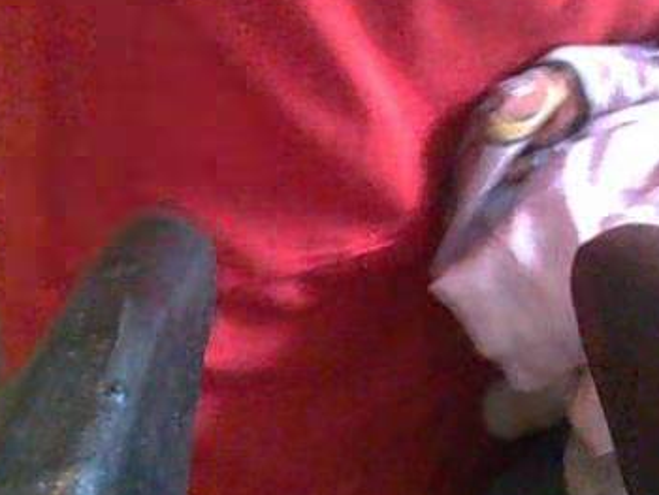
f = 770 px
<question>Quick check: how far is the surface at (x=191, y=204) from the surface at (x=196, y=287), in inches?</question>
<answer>around 10.3 inches</answer>
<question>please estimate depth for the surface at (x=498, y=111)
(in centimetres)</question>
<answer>around 41.8 centimetres</answer>
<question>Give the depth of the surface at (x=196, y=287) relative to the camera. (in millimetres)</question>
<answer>around 87 millimetres</answer>
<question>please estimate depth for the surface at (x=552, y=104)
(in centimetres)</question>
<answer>around 43.4 centimetres</answer>
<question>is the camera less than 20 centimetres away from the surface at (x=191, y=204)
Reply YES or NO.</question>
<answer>NO</answer>
